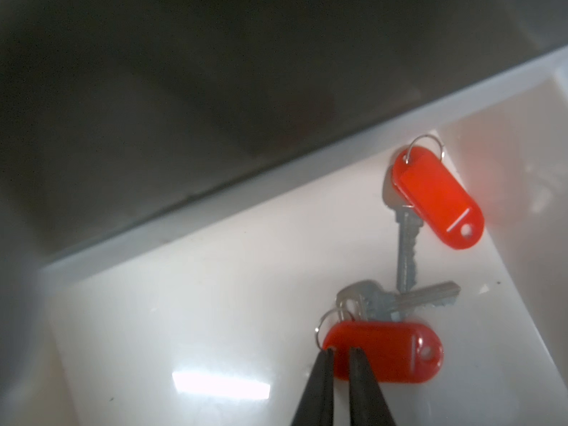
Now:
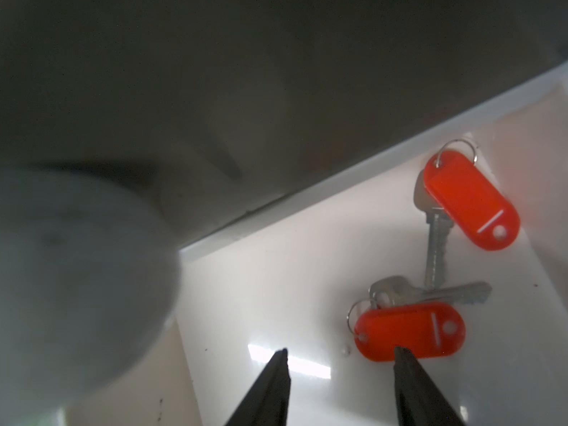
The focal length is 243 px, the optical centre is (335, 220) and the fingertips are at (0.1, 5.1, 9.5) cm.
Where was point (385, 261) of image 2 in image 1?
[353, 264]
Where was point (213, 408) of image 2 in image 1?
out of view
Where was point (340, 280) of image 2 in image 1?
[302, 288]
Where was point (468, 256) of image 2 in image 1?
[437, 256]
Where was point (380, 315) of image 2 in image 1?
[352, 329]
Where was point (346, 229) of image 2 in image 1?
[308, 229]
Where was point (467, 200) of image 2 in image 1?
[435, 197]
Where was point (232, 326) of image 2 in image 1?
[153, 362]
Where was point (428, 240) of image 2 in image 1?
[398, 240]
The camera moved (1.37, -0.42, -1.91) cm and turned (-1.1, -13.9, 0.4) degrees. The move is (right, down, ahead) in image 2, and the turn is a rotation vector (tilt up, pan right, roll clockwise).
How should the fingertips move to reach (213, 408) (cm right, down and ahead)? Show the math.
Same point in image 1: out of view, so can't triangulate
Depth ≈ 15.0 cm
Right of the camera ≈ -7.6 cm
Down from the camera ≈ 10.8 cm
From the fingertips = (right, down, depth) - fingertips = (-7.6, 10.8, 15.0) - (0.1, 5.1, 9.5) = (-7.7, 5.7, 5.5) cm
Between the fingers? no
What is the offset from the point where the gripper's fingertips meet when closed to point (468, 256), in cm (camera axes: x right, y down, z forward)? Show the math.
Same point in image 1: (437, 256)
Lens distortion: small
Without the rotation = (437, 256) rotated by (1.1, 13.9, -0.4) degrees = (516, 255)
Shift in x = 516 - 468 = 48 px
Pixels from centre = 516 - 335 = 181 px
Depth = (focal length × move right - pixels from centre × move ahead) / shift = (243 × 1.37 - 181 × (-1.91)) / 48 = (332.91 - (-345.71)) / 48 = 678.62 / 48 = 14.1 cm
Right of the camera ≈ 7.7 cm
Down from the camera ≈ 1.9 cm
From the fingertips = (right, down, depth) - fingertips = (7.7, 1.9, 14.1) - (0.1, 5.1, 9.5) = (7.6, -3.2, 4.6) cm
Between the fingers? no
